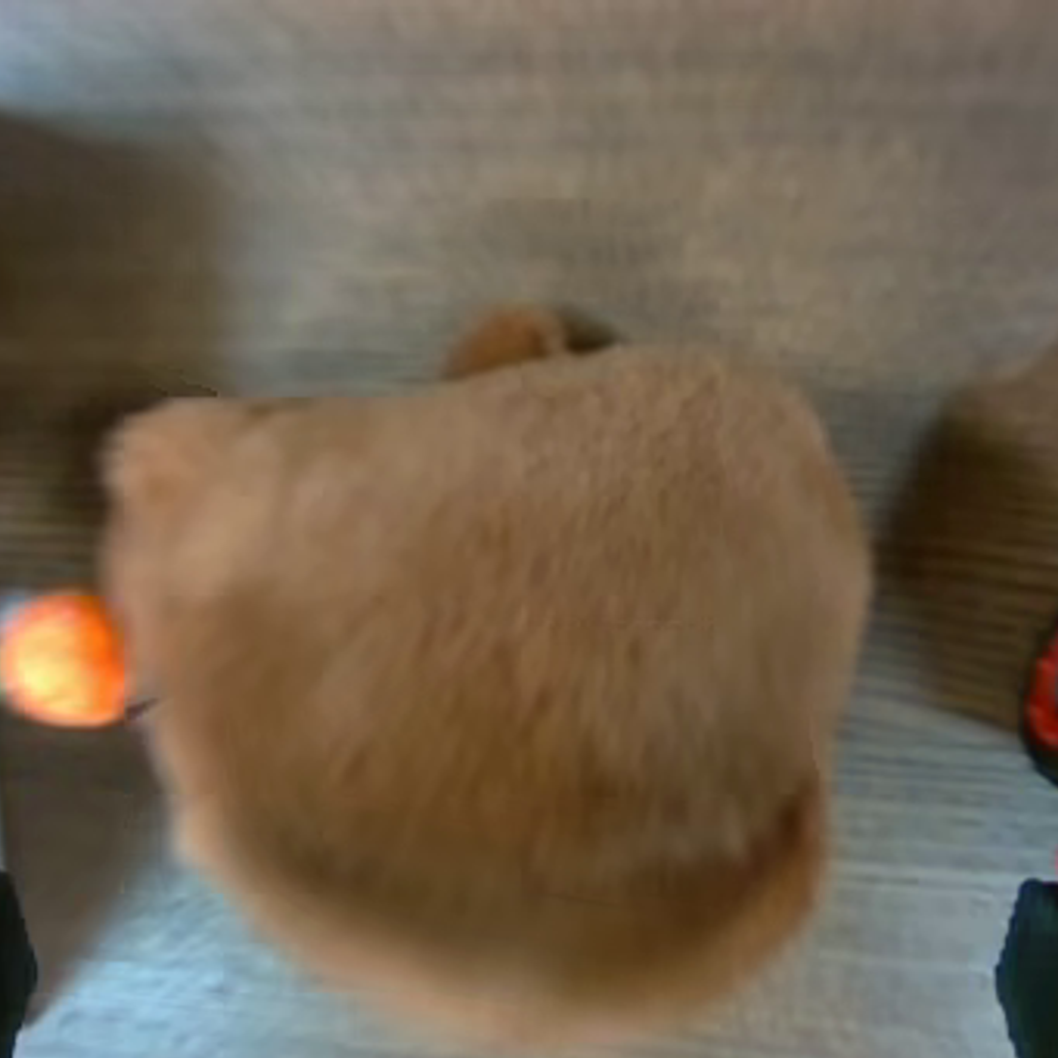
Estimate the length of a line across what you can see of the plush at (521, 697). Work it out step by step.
True size ≈ 7.5 cm
Edges: (435, 383), (615, 1035)
Size in pixels = sqrt((615 - 435)^2 + (1035 - 383)^2) = 676 px
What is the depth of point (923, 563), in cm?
17.3
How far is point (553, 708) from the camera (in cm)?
9.7
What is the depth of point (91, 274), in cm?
18.2
